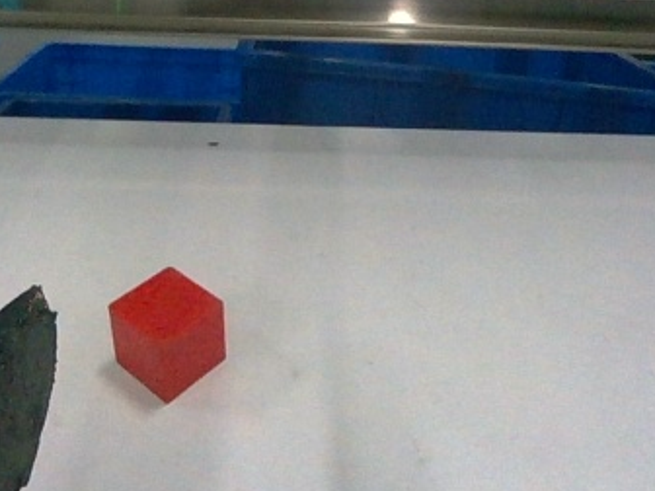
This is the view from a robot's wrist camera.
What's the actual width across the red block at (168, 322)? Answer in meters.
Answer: 0.048
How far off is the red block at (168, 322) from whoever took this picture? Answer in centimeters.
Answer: 31.6
